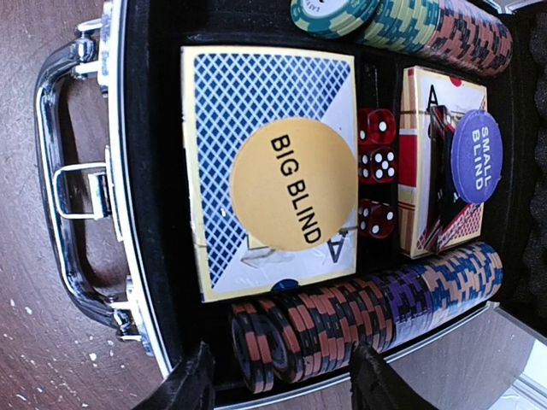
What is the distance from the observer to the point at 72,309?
106 mm

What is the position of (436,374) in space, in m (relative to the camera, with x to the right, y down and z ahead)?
(0.150, 0.162, 0.213)

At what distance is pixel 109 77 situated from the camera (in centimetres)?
6.9

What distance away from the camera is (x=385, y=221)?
0.126m

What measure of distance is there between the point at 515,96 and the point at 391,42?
9.3 cm

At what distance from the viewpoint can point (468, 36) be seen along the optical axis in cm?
9.7

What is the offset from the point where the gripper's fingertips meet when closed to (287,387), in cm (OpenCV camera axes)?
(0.3, 2.8, 2.1)

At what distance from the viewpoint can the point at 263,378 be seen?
96 millimetres

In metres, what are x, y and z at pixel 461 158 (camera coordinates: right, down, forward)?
(0.082, -0.020, 0.110)

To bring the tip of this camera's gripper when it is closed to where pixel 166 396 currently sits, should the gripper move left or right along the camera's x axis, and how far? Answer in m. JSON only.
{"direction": "left", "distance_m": 0.030}

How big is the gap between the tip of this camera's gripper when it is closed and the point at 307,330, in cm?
1.5

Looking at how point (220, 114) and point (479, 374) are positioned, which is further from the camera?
point (479, 374)

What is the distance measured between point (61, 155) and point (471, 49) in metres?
0.184

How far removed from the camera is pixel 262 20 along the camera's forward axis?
10.3 centimetres

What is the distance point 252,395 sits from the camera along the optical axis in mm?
109

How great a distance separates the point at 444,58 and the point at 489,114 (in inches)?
1.41

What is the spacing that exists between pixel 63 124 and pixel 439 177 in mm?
165

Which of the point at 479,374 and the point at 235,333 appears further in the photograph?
the point at 479,374

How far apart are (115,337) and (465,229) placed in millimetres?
193

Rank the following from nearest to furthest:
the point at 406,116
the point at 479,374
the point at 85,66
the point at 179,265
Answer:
the point at 85,66 → the point at 179,265 → the point at 406,116 → the point at 479,374

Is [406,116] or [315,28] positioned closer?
[315,28]

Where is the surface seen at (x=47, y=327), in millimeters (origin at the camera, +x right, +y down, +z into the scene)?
(-113, 61, 102)

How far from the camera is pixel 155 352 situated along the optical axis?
8.8 cm

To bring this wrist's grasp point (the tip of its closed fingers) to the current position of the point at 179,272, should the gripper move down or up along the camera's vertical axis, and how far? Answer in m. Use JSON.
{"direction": "up", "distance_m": 0.031}

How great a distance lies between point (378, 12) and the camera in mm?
86

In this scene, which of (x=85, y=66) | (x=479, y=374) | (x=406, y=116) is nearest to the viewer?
(x=85, y=66)

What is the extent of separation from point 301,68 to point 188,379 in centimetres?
10.5
